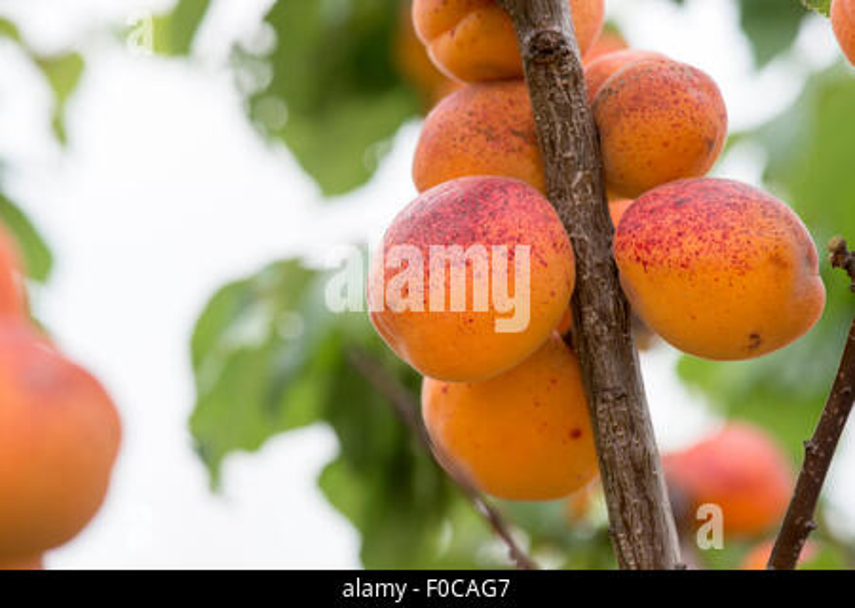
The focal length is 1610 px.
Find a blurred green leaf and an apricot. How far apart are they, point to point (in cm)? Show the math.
Blurred green leaf: pixel (61, 84), depth ~ 65.5 cm
Apricot: pixel (475, 282), depth ~ 33.7 cm
Gap across the image ~ 18.0 cm
Depth gap = 65.5 - 33.7 = 31.8 cm
Straight-line distance = sqrt(gap across the image**2 + depth gap**2) = sqrt(18.0**2 + 31.8**2) = 36.5 cm
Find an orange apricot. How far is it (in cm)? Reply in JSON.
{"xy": [719, 268], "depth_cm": 34.0}
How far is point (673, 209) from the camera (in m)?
0.34
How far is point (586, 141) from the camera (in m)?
0.35
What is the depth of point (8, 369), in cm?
23.5
